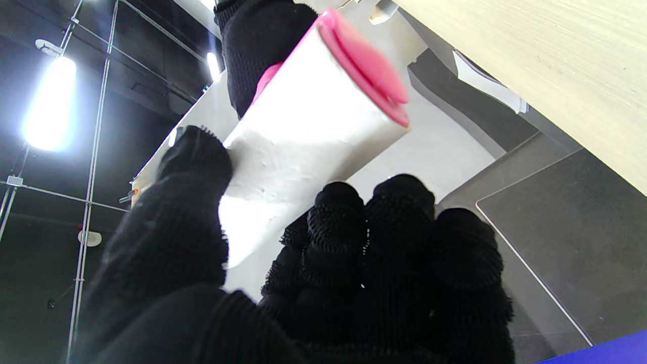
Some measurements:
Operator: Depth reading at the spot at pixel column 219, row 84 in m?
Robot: 0.99 m.
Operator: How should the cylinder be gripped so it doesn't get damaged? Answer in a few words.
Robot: Gently but securely around its middle.
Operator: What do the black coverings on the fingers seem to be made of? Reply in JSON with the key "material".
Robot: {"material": "knitted fabric"}
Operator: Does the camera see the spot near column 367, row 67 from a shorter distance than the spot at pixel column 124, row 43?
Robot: Yes.
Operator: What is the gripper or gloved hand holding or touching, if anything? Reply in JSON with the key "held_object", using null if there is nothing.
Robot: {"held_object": "white cylinder with a pink end"}
